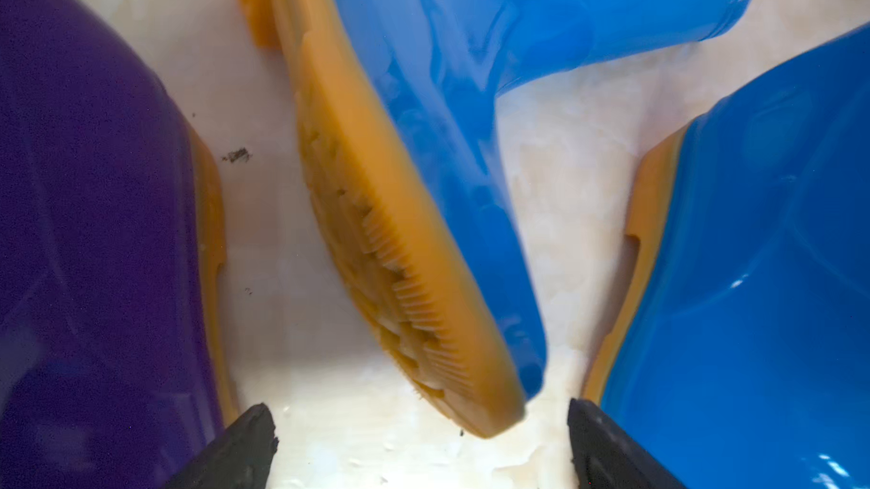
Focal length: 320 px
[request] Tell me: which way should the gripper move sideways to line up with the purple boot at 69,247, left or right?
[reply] Left
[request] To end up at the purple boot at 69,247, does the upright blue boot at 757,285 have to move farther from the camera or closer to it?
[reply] Closer
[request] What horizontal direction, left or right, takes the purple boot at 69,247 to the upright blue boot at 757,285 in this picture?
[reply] Right
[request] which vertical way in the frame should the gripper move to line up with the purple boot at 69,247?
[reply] Up
